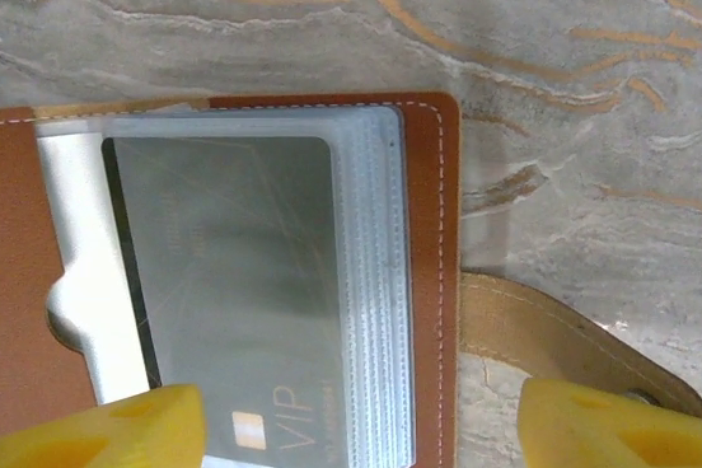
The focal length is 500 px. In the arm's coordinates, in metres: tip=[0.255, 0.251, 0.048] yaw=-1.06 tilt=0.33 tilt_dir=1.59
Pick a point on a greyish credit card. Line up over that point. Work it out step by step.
Greyish credit card: at (225, 219)
Spot straight below the gripper: (392, 337)
Error right in the picture ≈ -0.034 m
Error up in the picture ≈ 0.029 m
Picture right, in the arm's axes = (cos(yaw), sin(yaw)) = (cos(-1.06), sin(-1.06)) = (0.489, -0.872)
Picture up, in the arm's axes = (-sin(yaw), cos(yaw)) = (0.872, 0.489)
Move = error right · picture right + error up · picture up = -0.034 · (0.489, -0.872) + 0.029 · (0.872, 0.489) = (0.009, 0.044) m
New position = tip + move = (0.255, 0.251) + (0.009, 0.044) = (0.264, 0.295) m
Length of the move = √(0.009² + 0.044²) = 0.045 m
Lined up before the move (within 0.02 m)? 0.045 ≥ 0.02, so no
